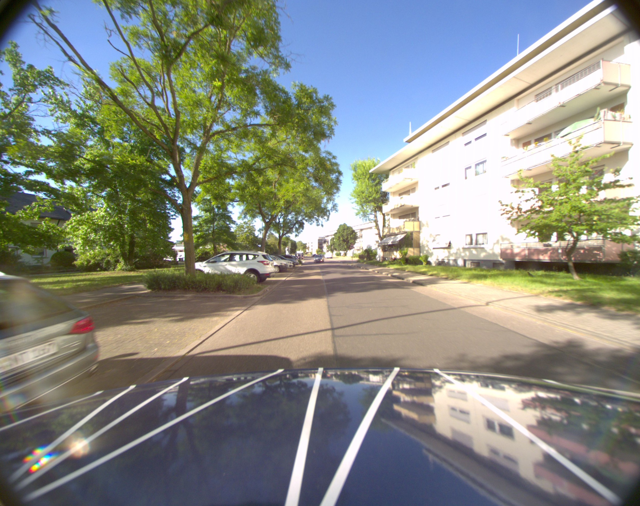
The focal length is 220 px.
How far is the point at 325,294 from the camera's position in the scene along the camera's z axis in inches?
354

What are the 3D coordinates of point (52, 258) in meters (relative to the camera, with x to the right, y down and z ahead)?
(-31.90, 0.38, 26.72)

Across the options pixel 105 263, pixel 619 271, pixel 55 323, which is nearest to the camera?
pixel 55 323

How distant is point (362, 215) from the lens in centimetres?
3028

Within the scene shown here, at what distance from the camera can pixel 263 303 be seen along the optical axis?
25.8 feet

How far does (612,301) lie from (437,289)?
4618 millimetres

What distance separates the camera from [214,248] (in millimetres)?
34196

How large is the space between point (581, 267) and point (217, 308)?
18.6m

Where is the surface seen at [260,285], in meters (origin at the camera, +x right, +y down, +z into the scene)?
(-3.16, 1.59, 11.77)

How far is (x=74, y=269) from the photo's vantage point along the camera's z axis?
2543 centimetres

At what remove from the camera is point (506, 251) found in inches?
578

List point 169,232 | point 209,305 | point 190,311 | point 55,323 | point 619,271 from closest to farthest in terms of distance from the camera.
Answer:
1. point 55,323
2. point 190,311
3. point 209,305
4. point 619,271
5. point 169,232

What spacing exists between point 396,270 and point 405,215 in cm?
1008

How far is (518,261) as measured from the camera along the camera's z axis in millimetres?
14030

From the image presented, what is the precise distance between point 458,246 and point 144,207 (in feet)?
87.0

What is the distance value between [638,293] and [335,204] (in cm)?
1510

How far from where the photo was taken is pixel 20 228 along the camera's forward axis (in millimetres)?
11763

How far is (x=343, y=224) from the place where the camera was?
249ft

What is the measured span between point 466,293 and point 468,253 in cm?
1185

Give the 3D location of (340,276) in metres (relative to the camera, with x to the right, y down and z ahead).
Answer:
(1.35, 1.44, 15.57)

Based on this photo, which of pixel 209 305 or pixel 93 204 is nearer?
pixel 209 305

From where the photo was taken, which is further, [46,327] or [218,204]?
[218,204]

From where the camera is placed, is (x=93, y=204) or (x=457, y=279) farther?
(x=93, y=204)
